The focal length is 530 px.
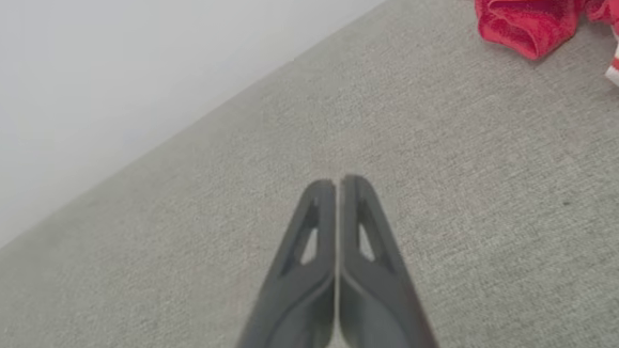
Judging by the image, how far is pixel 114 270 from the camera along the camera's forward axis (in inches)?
14.33

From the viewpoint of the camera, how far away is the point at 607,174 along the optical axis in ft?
0.641

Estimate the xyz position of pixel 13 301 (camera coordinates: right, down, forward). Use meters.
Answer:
(-0.233, 0.099, 0.436)

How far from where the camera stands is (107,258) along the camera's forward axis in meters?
0.381

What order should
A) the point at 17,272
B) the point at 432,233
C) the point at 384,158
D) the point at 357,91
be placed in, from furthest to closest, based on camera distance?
the point at 17,272, the point at 357,91, the point at 384,158, the point at 432,233

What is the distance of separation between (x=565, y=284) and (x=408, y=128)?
11.7 cm

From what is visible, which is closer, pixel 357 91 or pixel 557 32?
pixel 557 32

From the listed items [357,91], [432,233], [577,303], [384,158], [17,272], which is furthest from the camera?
[17,272]

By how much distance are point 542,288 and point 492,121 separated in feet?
0.283

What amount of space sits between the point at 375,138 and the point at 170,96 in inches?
13.04

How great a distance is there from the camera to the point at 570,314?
17.8 centimetres

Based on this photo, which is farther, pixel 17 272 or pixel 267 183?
pixel 17 272

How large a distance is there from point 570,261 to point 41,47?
51.2cm

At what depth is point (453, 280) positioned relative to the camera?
20.9cm

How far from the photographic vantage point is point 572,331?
0.175 m

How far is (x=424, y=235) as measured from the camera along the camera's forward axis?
0.228 m

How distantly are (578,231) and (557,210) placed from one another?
0.012 m

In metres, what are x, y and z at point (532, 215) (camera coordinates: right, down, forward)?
(0.086, 0.016, 0.204)

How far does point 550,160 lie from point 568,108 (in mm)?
29

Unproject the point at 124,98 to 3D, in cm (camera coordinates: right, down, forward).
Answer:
(-19.4, -8.0, 55.4)

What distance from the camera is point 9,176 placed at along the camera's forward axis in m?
0.594

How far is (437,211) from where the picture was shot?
232 millimetres
